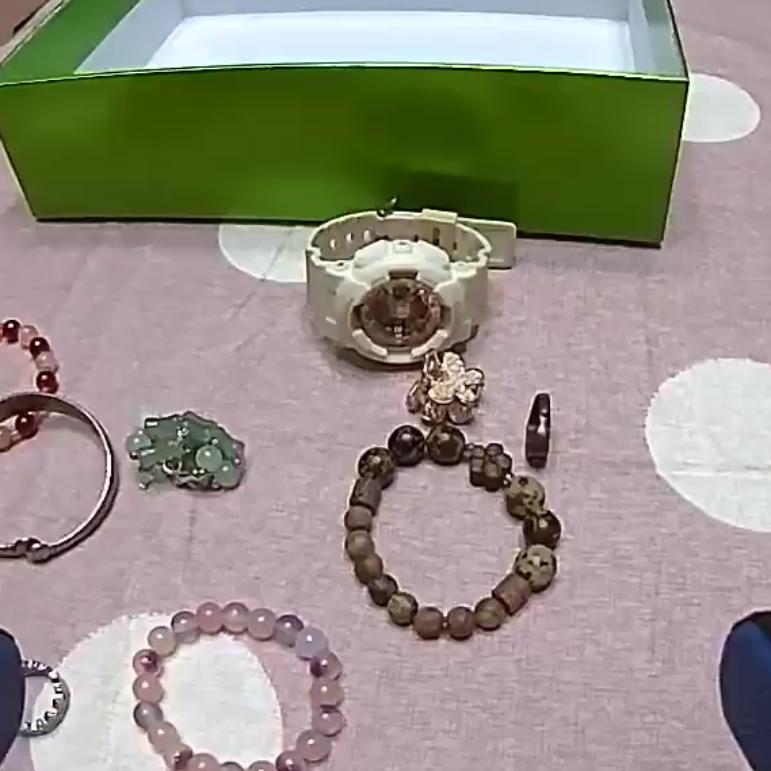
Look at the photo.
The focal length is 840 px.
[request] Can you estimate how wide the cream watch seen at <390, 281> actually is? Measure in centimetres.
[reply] Best guess: 5.8 centimetres.
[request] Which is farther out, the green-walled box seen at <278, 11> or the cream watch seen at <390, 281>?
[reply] The green-walled box, it's more distant.
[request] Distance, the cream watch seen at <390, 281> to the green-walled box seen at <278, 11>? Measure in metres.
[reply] The distance is about 0.288 metres.
